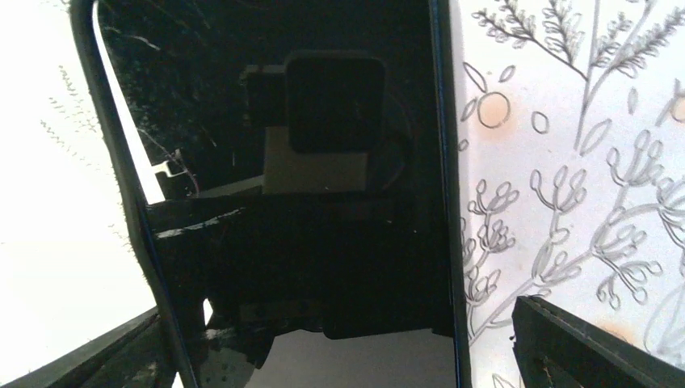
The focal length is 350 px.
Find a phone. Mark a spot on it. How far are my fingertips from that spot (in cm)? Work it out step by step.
Where the fingertips would meet: pixel (350, 320), depth: about 9.5 cm
Phone: pixel (275, 103), depth: about 8.5 cm
Forward = object depth - fingertip depth = 8.5 - 9.5 = -1.0 cm
Right of the fingertips: about -1.9 cm
Down from the fingertips: about -5.7 cm
Distance = sqrt(forward^2 + right^2 + down^2) = sqrt((-1.0)^2 + (-1.9)^2 + (-5.7)^2) = 6.1 cm
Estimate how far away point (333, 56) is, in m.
0.083
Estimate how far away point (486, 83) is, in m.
0.088
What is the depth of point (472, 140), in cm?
9.1
